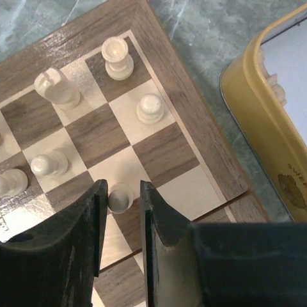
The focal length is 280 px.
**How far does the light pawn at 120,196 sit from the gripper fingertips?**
6 millimetres

